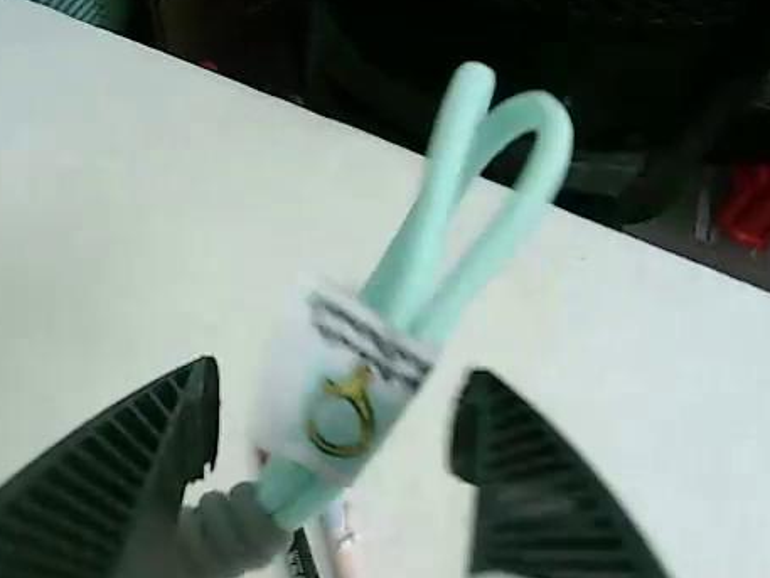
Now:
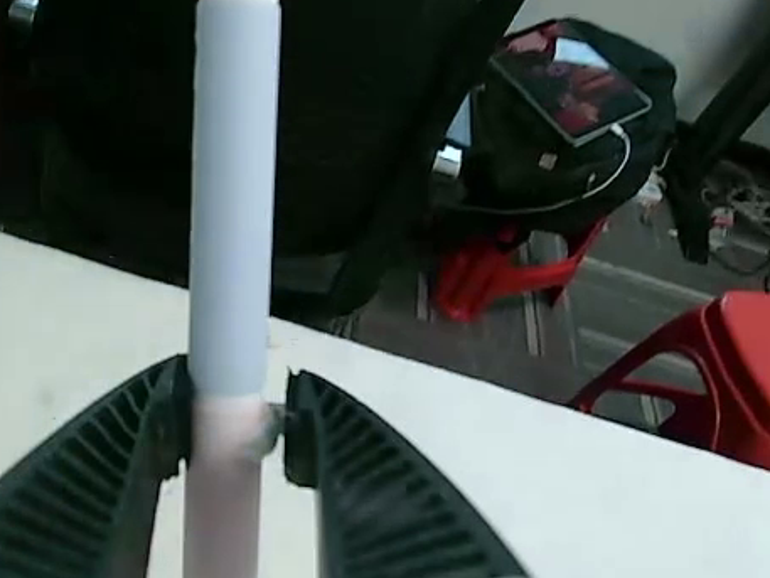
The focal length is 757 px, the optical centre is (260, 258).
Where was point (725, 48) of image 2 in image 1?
out of view
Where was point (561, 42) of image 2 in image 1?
out of view
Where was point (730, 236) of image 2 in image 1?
out of view
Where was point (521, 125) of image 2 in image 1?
out of view
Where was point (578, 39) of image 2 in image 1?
out of view
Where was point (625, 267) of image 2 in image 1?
out of view
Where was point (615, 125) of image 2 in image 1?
out of view
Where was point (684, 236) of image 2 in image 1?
out of view
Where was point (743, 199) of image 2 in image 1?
out of view
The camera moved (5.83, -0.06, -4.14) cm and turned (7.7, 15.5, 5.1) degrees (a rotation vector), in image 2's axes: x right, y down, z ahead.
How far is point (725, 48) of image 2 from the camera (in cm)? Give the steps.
Same point in image 1: out of view, so can't triangulate
Estimated depth ≈ 207.7 cm
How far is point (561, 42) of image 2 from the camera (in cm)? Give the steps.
Same point in image 1: out of view, so can't triangulate
Estimated depth ≈ 152.8 cm
